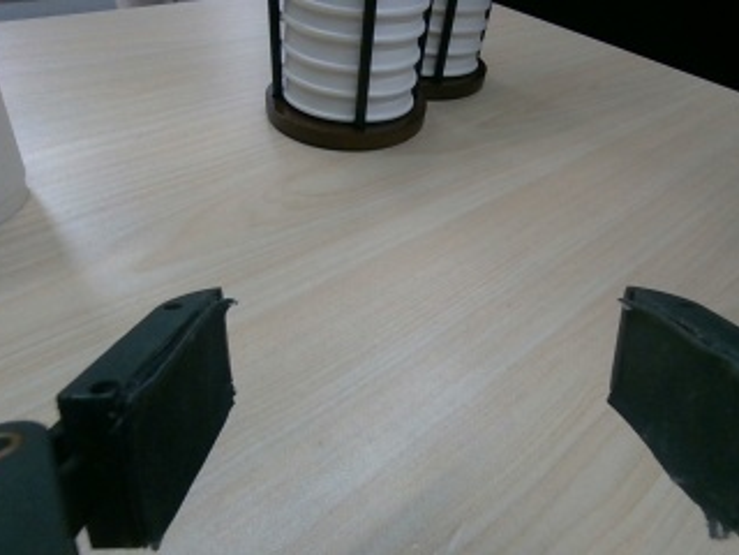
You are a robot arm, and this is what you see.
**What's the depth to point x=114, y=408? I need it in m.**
0.062 meters

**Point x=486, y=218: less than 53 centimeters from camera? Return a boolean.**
true

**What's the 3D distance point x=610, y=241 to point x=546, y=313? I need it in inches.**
2.9 inches

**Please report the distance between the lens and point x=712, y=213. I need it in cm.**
29.1 centimeters

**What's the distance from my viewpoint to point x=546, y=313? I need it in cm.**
21.9 centimeters

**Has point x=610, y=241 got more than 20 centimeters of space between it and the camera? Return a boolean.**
true

